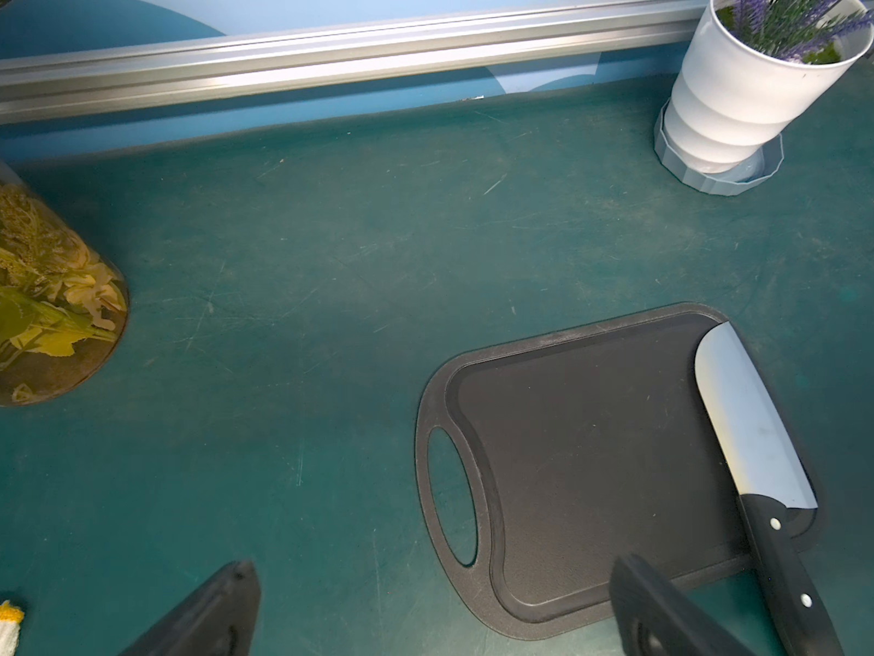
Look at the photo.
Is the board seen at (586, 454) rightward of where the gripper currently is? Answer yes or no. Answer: Yes
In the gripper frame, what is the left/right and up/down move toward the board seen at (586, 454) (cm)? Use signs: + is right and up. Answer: 12, -11
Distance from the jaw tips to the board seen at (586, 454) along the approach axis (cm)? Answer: 16
